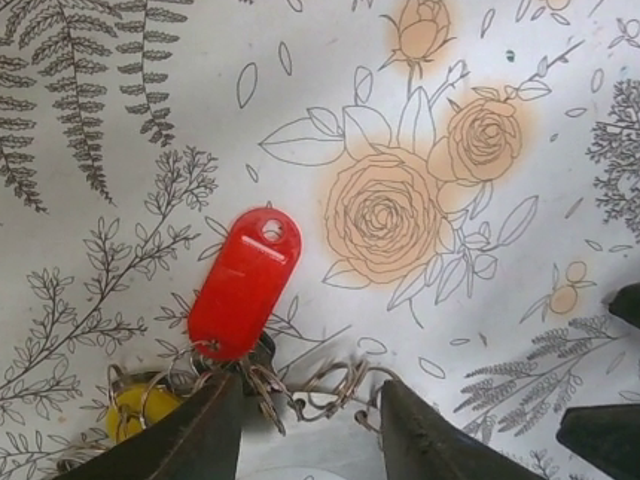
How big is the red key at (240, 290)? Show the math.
Actual span ≈ 4.9 cm
Endpoints: (208, 356), (280, 212)
Span in pixels = sqrt((280 - 208)^2 + (356 - 212)^2) = 161 px
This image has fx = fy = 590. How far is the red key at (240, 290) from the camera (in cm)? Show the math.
Depth = focal length * actual span / span in pixels = 590 * 4.9 / 161 = 18.0 cm
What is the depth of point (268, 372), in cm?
18.7
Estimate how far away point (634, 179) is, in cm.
20.6
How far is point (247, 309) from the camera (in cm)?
17.6
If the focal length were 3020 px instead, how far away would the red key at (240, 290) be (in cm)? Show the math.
Depth = focal length * actual span / span in pixels = 3020 * 4.9 / 161 = 91.9 cm
